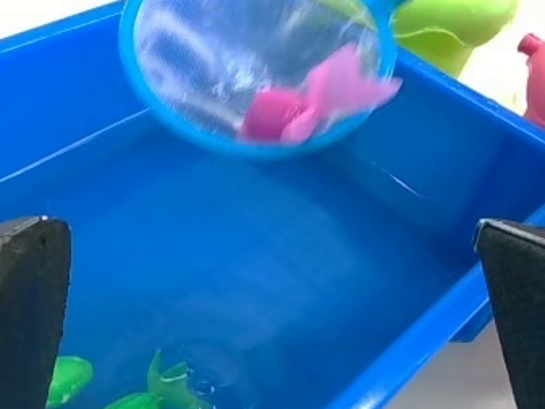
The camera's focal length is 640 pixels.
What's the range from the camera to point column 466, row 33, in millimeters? 332
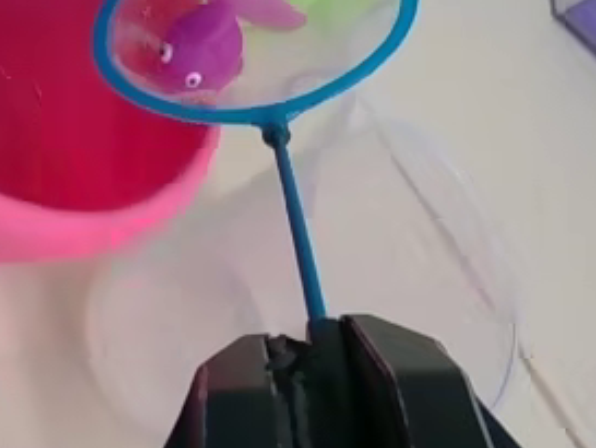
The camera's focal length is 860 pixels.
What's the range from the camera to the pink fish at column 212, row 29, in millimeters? 206
